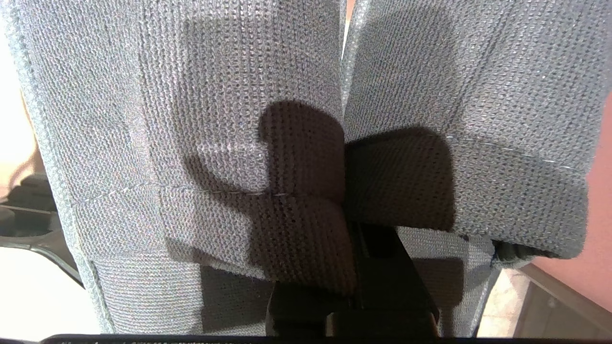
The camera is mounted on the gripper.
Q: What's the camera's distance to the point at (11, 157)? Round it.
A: 48cm.
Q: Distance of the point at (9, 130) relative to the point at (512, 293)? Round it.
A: 88cm.
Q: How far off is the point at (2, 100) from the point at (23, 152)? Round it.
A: 8cm.
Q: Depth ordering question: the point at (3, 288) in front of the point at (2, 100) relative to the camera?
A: Yes.
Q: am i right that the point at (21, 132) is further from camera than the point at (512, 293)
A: No.
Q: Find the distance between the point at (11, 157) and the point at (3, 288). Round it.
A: 32cm.
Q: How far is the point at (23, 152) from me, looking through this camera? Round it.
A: 48cm.
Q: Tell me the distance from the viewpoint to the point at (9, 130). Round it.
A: 47cm.
